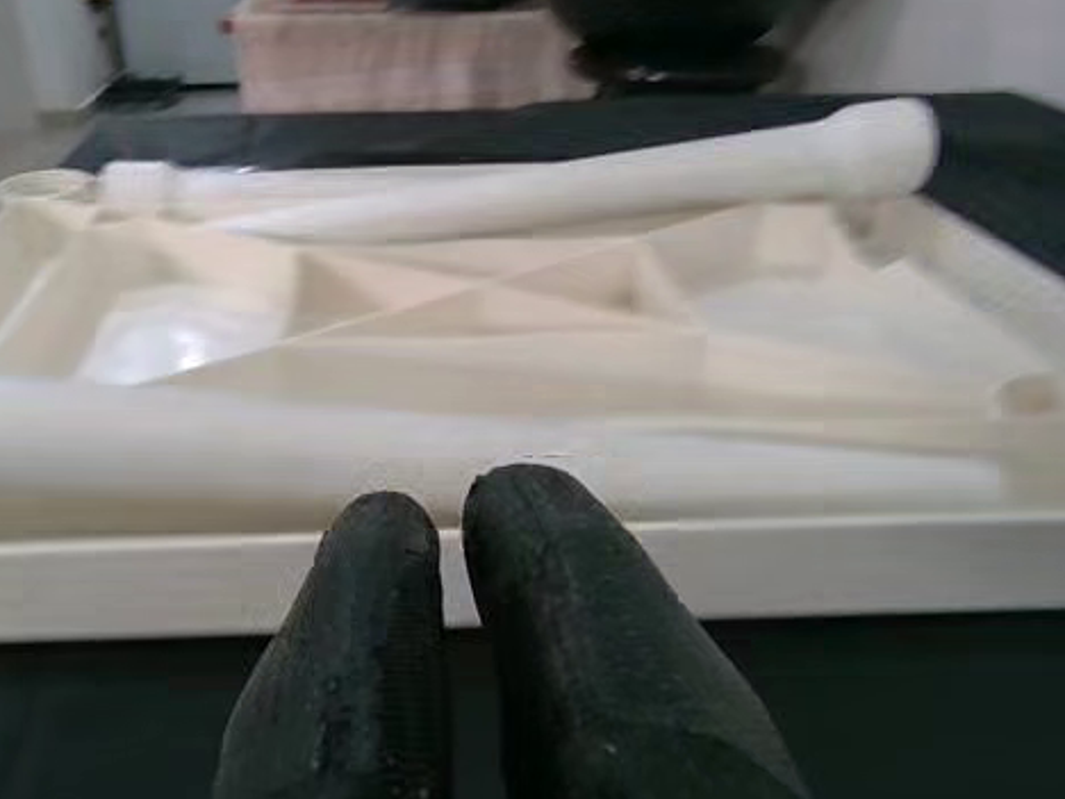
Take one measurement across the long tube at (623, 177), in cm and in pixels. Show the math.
Actual size ~ 35.0 cm
Opposite edges: (219, 223), (938, 143)
Size in pixels = sqrt((938 - 219)**2 + (223 - 143)**2) = 723 px
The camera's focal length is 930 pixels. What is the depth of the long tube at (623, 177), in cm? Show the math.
Depth = focal length * actual size / size in pixels = 930 * 35.0 / 723 = 45.0 cm
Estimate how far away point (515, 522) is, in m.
0.086
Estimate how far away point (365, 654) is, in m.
0.068
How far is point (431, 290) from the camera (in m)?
0.407
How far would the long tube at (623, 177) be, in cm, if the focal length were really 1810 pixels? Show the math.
Depth = focal length * actual size / size in pixels = 1810 * 35.0 / 723 = 87.6 cm
